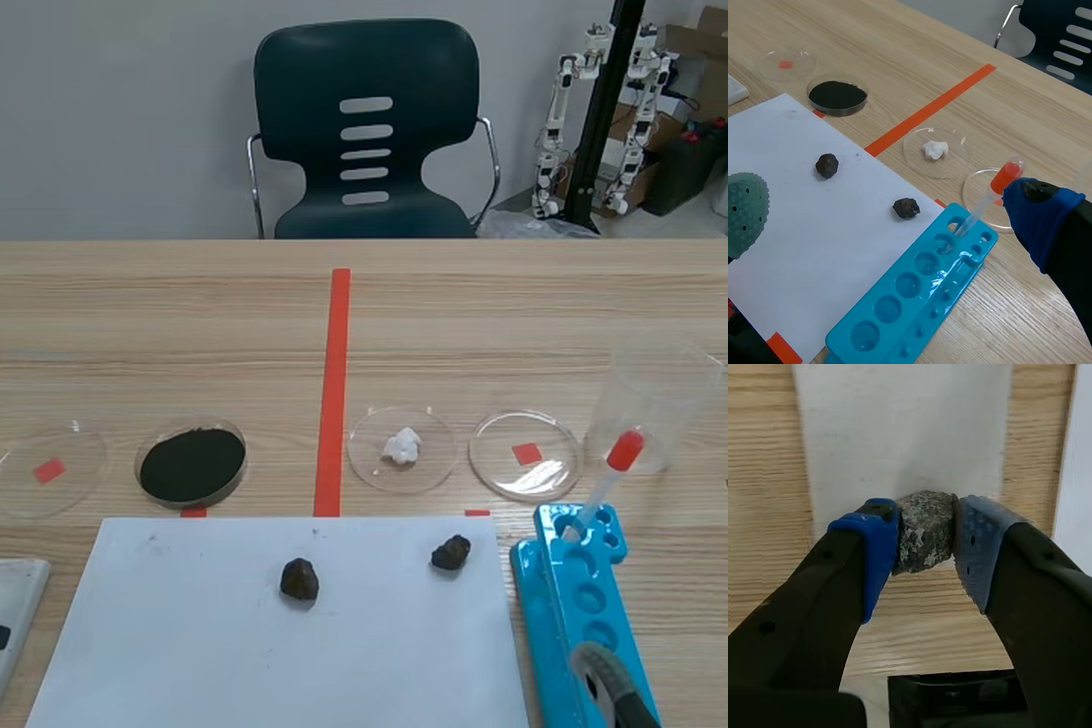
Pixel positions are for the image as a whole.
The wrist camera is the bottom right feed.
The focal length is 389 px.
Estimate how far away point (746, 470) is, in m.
0.129
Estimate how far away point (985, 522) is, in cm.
11.9
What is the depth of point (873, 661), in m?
0.171
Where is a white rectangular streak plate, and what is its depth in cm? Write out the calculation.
Location: (898, 389)
Opposite edges: (799, 405), (1009, 405)
Size in pixels = 1009 - 799 = 210 px
True size: about 5.9 cm
Distance = focal length * true size / size in pixels = 389 * 5.9 / 210 = 10.9 cm
